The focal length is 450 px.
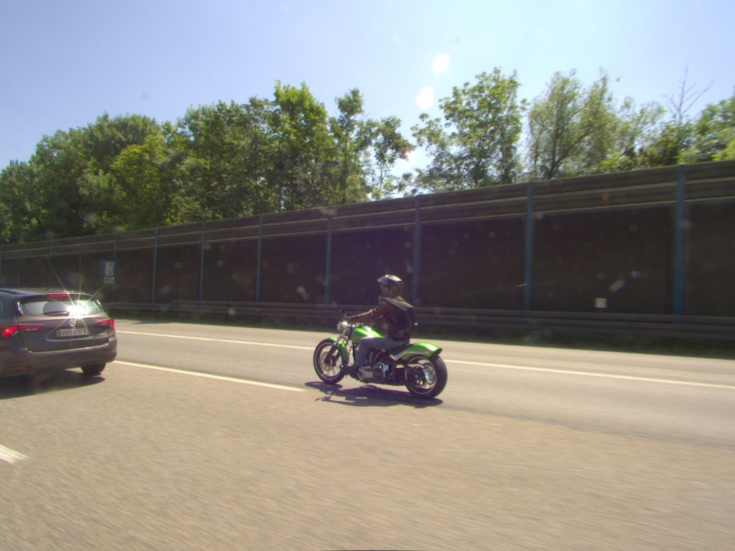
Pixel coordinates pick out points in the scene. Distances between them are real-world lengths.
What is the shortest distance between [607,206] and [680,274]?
2.64 meters

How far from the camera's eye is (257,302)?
816 inches

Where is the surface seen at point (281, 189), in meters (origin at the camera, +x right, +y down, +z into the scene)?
(-5.94, -5.69, 31.27)

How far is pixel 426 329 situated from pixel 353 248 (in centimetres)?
1221

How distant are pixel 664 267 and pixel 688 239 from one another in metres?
0.93

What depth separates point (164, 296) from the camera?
2449 centimetres

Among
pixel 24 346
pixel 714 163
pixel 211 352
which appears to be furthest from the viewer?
pixel 714 163

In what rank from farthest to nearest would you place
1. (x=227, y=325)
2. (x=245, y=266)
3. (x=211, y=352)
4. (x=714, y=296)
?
(x=245, y=266) > (x=227, y=325) > (x=714, y=296) > (x=211, y=352)

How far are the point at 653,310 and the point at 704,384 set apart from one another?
19.1ft

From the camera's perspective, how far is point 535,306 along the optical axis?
14261 millimetres

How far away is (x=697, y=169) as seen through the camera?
40.2ft

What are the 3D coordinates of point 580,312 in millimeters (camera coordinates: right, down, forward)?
(6420, 1073, 13516)

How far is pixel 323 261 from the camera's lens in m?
18.9

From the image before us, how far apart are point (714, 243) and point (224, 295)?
62.6ft

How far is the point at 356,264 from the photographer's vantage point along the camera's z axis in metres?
17.9

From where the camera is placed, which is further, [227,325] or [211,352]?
[227,325]

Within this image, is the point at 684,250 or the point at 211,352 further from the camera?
the point at 684,250

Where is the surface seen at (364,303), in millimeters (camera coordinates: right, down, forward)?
(-93, 1055, 17619)

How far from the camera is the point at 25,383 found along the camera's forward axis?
7.11 metres

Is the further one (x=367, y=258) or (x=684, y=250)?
(x=367, y=258)

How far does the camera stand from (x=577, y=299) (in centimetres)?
1359

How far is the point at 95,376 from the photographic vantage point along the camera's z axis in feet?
25.1

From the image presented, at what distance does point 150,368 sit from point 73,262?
2629 cm
